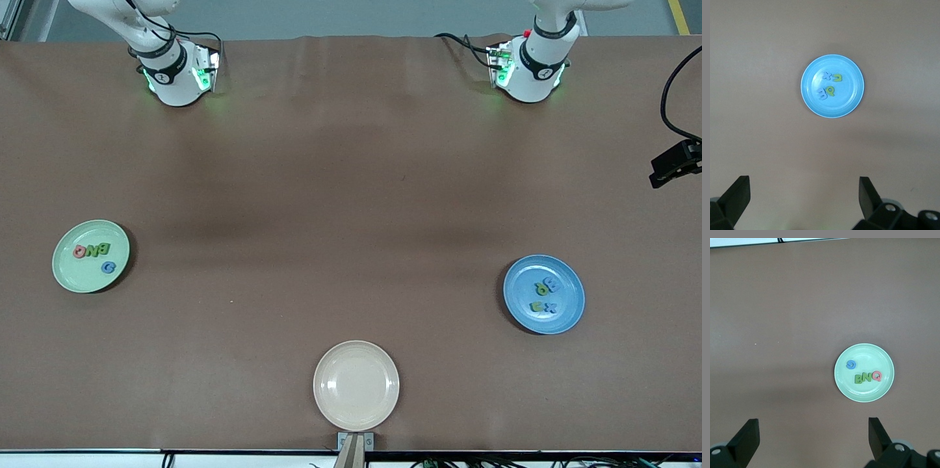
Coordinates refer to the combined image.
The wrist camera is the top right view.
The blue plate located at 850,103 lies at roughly 23.9 in from the camera.
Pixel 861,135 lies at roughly 25.3 in from the camera.
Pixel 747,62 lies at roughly 23.7 in from the camera.
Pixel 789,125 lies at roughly 25.1 in from the camera.
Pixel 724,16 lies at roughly 22.8 in from the camera.
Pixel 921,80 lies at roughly 24.1 in from the camera.
